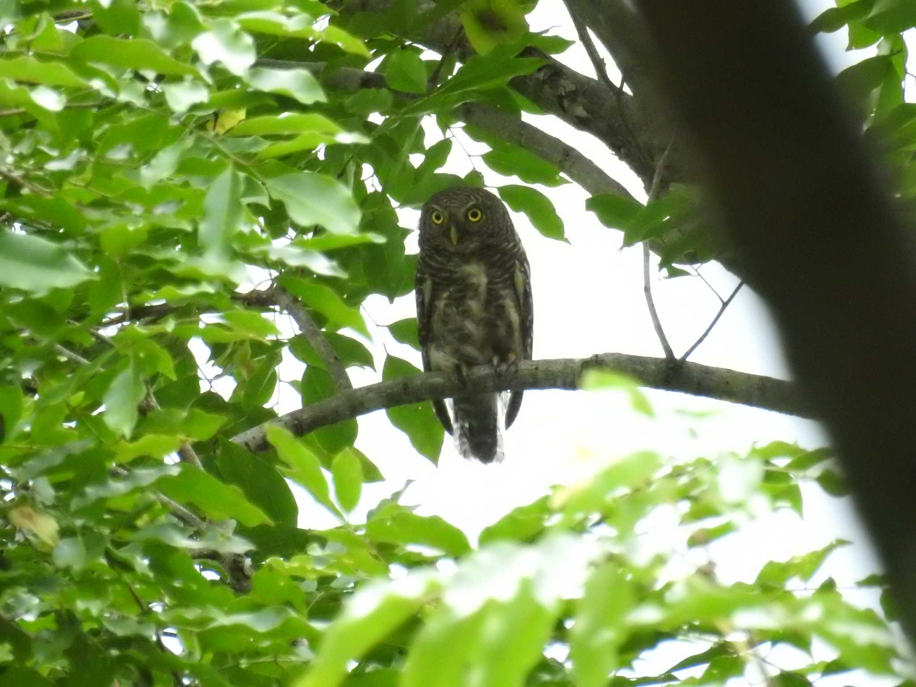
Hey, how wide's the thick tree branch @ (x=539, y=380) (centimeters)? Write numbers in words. two centimetres
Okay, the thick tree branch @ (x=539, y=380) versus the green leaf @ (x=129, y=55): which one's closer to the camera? the green leaf
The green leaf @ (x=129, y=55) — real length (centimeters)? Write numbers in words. eight centimetres
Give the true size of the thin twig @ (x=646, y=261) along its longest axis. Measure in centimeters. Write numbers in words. eighteen centimetres
